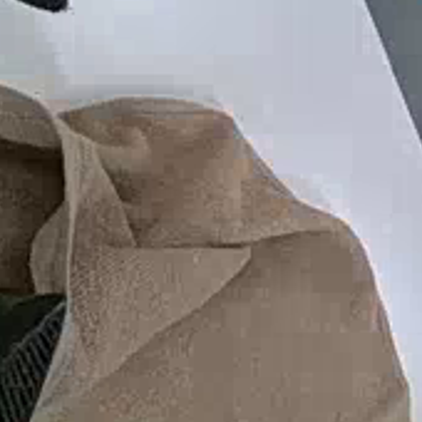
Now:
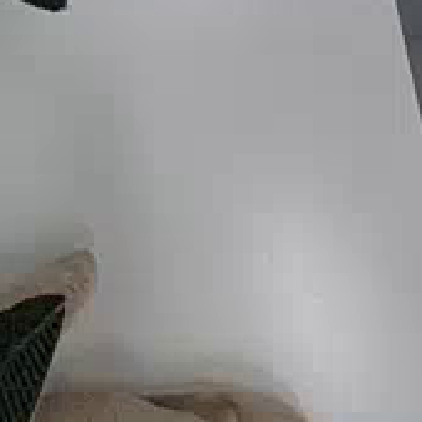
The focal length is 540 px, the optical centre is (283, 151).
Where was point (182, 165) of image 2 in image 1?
[145, 87]
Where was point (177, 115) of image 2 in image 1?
[131, 38]
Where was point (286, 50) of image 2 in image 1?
out of view
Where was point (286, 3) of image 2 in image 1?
out of view
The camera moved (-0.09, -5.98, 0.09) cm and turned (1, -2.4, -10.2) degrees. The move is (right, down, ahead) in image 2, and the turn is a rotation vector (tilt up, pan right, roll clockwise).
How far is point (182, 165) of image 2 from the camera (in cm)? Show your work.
In image 1: (145, 87)
Lens distortion: small
With the camera's turn undone = (145, 87) rotated by (-1, 2.4, 10.2) degrees = (181, 76)
Shift in y = 76 − 165 = -89 px
Pixels from centre = 76 − 151 = -75 px
Depth = (focal length × move down − pixels from centre × move ahead) ÷ shift = (540 × (-5.98) − (-75) × 0.09) ÷ (-89) = (-3229.2 − (-6.75)) ÷ (-89) = -3222.45 ÷ (-89) = 36.2 cm
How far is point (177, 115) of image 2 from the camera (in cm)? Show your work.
In image 1: (131, 38)
Lens distortion: small
With the camera's turn undone = (131, 38) rotated by (-1, 2.4, 10.2) degrees = (177, 26)
Shift in y = 26 − 115 = -89 px
Pixels from centre = 26 − 151 = -125 px
Depth = (focal length × move down − pixels from centre × move ahead) ÷ shift = (540 × (-5.98) − (-125) × 0.09) ÷ (-89) = (-3229.2 − (-11.25)) ÷ (-89) = -3217.95 ÷ (-89) = 36.2 cm
